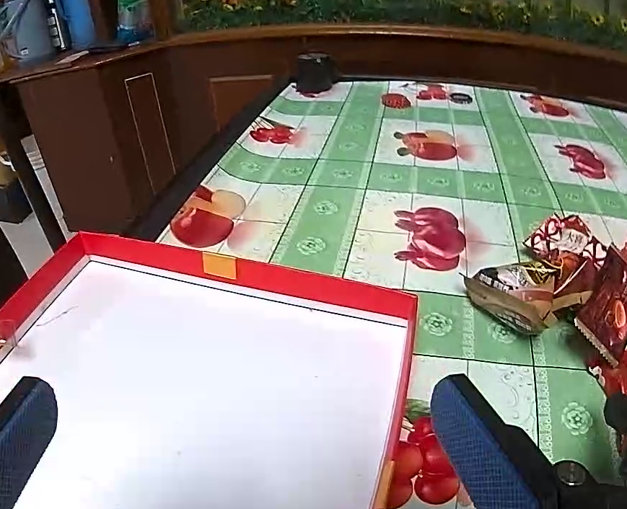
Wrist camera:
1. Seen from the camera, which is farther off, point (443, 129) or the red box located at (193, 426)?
point (443, 129)
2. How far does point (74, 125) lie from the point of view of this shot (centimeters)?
140.0 cm
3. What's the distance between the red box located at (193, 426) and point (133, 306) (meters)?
0.110 m
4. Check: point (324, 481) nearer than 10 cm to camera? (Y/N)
N
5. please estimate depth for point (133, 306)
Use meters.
0.295 m
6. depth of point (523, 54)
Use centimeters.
115.4 cm
